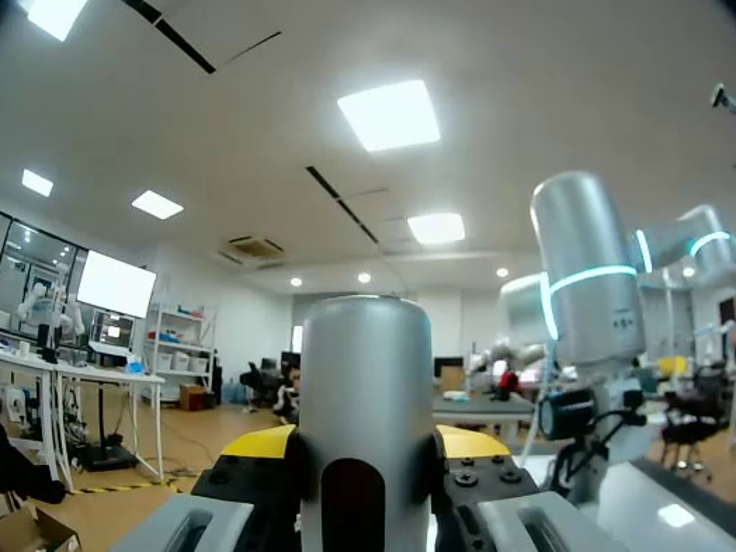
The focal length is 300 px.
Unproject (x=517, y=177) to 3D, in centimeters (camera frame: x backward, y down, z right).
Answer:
(-242.5, -94.3, 138.1)

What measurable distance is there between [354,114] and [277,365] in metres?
5.132

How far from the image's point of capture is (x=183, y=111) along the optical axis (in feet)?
5.697

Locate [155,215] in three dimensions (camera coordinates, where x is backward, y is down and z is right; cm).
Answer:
(-322.6, -88.3, -286.6)

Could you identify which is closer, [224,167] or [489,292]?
[224,167]

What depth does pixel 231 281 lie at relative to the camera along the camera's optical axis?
5179mm

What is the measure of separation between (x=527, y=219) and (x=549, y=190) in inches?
130.41

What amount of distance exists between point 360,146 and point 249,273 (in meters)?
3.738

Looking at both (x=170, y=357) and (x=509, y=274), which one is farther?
(x=509, y=274)

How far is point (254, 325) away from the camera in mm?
5504

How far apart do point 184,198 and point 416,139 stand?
8.700 feet

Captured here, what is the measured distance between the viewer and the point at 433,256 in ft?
13.634

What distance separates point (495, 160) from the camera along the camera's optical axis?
89.44 inches

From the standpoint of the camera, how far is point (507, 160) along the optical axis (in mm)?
2239

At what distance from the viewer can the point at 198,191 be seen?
2839 millimetres

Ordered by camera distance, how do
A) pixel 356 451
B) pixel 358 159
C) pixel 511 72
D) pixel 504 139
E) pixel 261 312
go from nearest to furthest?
pixel 356 451, pixel 511 72, pixel 504 139, pixel 358 159, pixel 261 312

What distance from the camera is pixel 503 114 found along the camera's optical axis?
5.812 feet

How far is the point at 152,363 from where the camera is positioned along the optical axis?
3362 mm

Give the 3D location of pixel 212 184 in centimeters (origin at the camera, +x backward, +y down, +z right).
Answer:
(-274.3, -99.4, -162.9)

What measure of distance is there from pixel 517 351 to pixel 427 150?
1.697 m

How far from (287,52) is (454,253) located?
10.958ft

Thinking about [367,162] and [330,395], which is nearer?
[330,395]

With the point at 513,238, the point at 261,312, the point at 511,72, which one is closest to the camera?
the point at 511,72
